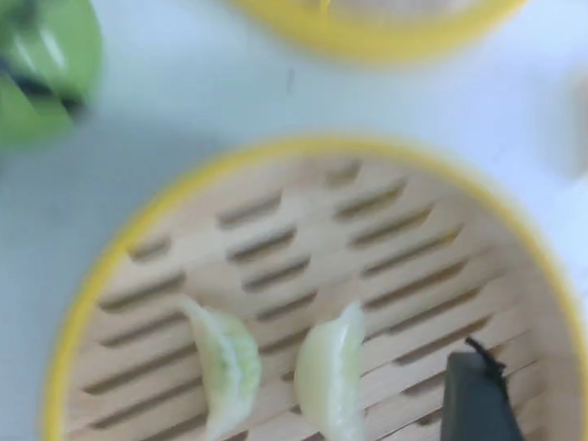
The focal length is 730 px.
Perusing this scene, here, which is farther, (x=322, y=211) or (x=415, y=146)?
(x=415, y=146)

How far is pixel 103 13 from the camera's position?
314 millimetres

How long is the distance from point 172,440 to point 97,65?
14.4cm

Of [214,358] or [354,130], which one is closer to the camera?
[214,358]

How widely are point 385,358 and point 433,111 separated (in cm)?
12.3

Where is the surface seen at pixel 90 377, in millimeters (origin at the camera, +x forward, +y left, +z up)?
(276, 76, -58)

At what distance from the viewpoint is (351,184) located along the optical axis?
303mm

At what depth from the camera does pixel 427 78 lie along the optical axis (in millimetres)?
348

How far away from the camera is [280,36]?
1.070ft

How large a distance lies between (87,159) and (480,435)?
10.13 inches

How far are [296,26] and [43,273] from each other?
14.9 centimetres

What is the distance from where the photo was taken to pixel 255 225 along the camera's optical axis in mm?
296

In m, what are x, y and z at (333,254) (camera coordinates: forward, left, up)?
(0.303, -0.017, -0.014)

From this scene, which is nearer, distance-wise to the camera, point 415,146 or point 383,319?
point 383,319

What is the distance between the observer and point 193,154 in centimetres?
32.3

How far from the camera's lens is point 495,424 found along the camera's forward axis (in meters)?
0.088

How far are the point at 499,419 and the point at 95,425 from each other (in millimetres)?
219

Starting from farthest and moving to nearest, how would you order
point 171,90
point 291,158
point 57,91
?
point 171,90
point 291,158
point 57,91

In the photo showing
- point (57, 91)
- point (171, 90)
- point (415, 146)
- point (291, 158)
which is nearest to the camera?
point (57, 91)

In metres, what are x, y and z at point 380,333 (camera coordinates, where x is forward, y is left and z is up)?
(0.305, -0.036, -0.048)

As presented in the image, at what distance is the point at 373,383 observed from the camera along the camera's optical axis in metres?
0.303

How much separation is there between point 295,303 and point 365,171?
61mm

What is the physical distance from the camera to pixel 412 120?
0.347m
